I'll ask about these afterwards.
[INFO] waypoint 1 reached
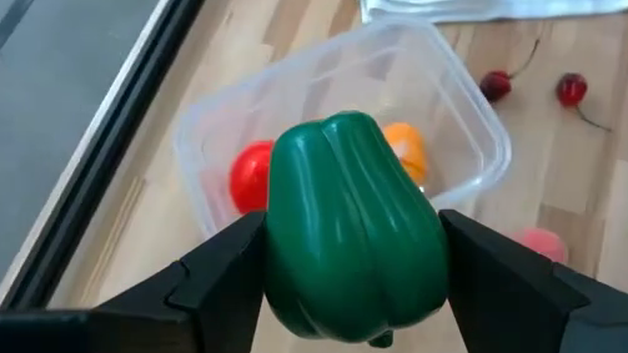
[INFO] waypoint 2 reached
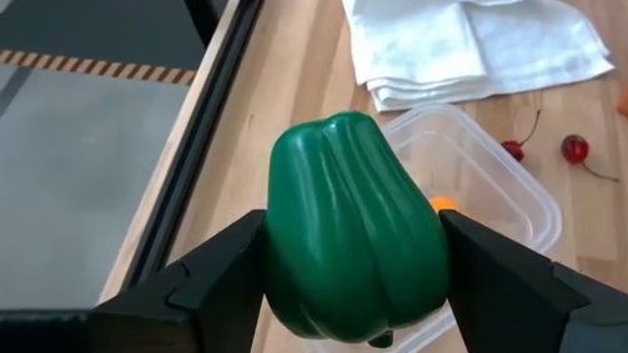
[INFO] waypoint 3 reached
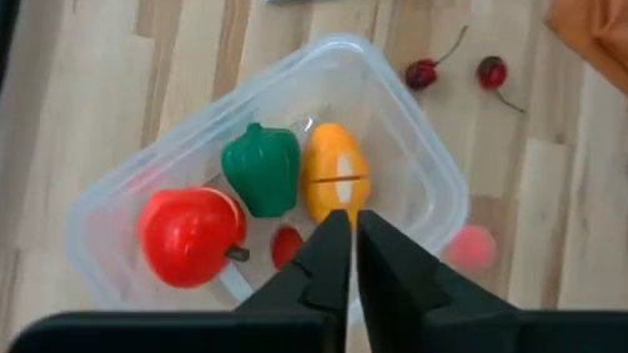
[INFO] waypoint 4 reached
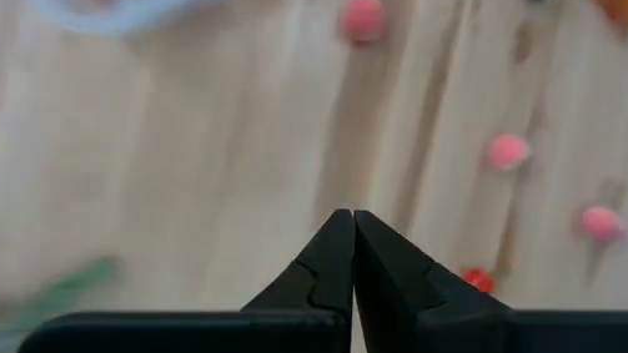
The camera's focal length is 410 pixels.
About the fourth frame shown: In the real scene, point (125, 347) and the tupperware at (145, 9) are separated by 22.0 cm, point to point.
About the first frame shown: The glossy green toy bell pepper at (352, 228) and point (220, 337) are 3.3 cm apart.
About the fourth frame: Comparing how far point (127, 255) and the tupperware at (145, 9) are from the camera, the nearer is the tupperware at (145, 9).
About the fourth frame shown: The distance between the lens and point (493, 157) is 33.8 cm.
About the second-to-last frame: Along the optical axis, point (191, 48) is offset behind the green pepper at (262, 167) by 3.8 cm.
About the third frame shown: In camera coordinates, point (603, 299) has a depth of 31.7 cm.
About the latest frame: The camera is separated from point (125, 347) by 3.6 cm.
